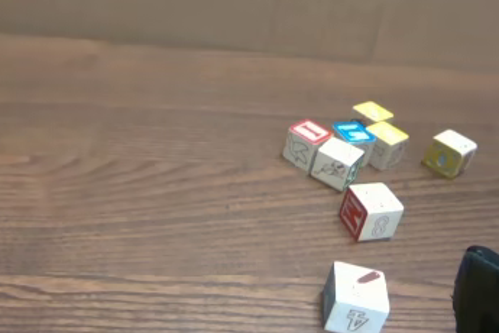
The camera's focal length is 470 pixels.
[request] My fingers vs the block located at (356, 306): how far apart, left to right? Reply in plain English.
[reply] From here, 3.4 inches right.
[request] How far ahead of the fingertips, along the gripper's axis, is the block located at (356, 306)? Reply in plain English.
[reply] Approx. 4.6 inches.
